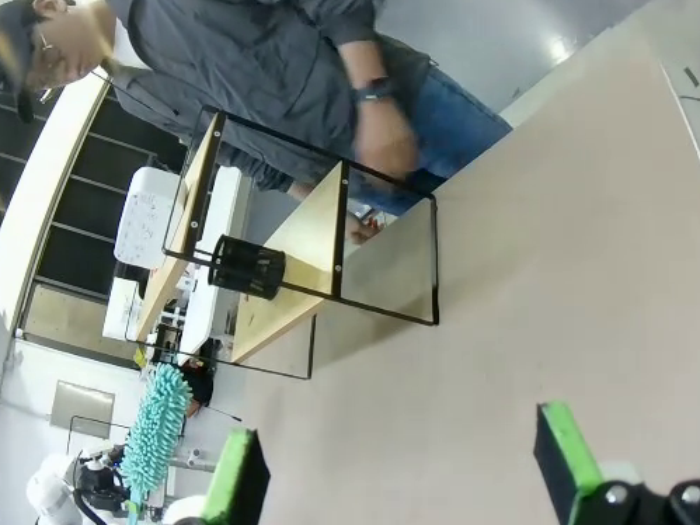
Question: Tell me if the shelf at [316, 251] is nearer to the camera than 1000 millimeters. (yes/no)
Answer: yes

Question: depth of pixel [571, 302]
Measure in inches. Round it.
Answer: 19 inches

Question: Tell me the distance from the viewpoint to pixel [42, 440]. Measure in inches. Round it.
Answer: 188 inches

